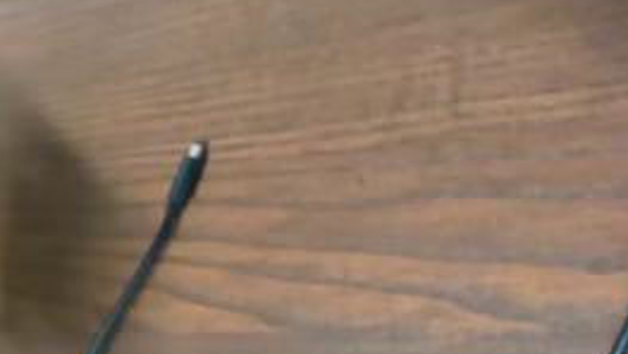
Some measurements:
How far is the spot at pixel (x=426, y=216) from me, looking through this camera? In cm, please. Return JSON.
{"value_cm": 31.6}

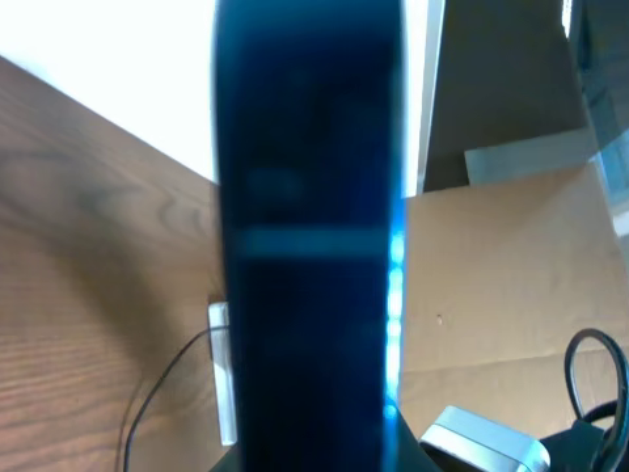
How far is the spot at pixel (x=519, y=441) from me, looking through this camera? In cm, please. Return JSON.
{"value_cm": 14.8}

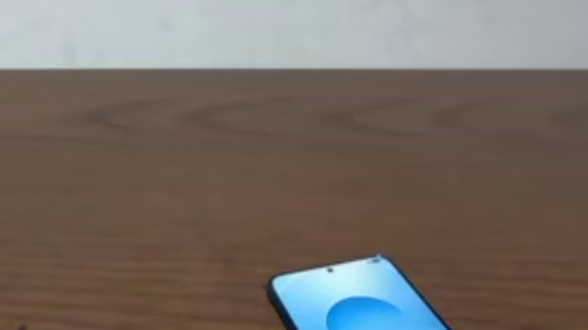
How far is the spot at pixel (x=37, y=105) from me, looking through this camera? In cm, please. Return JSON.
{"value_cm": 51.1}

